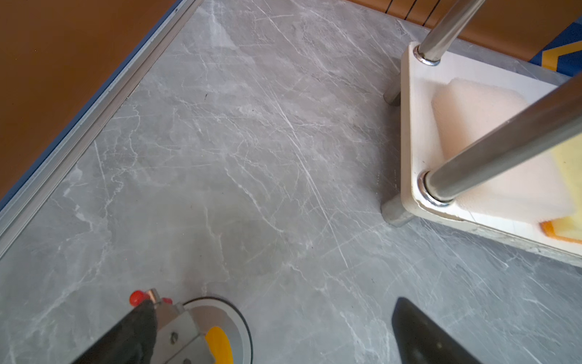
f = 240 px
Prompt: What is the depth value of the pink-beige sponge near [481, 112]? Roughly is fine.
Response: roughly 21 cm

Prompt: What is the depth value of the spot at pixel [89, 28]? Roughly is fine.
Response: roughly 24 cm

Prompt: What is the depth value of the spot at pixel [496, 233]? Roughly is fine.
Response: roughly 20 cm

